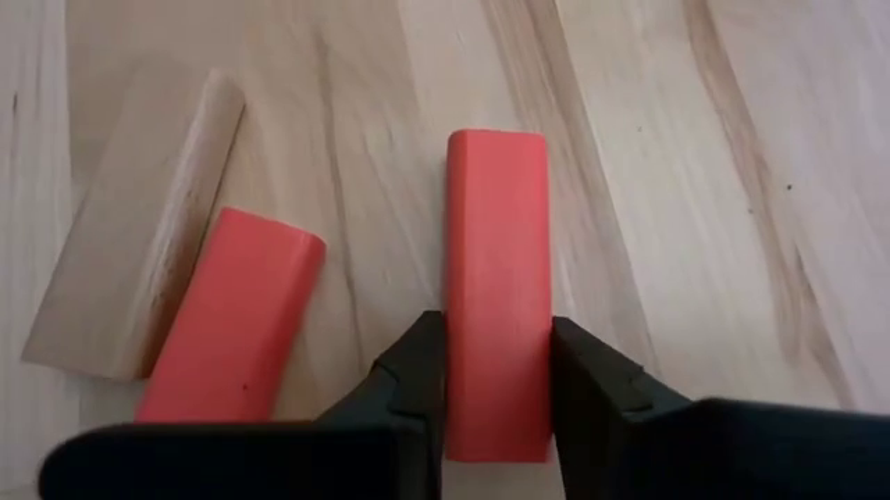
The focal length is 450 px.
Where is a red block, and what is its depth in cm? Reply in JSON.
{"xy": [497, 264], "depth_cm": 9.2}
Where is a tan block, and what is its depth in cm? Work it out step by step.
Location: (132, 228)
Endpoints: (83, 372), (196, 86)
Span in pixels = √((196 - 83)² + (372 - 86)²) = 308 px
Actual span ≈ 6.7 cm
Depth = focal length · actual span / span in pixels = 450 · 6.7 / 308 = 9.8 cm
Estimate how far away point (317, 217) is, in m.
0.110
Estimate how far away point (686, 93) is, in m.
0.123
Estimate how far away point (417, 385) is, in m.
0.069
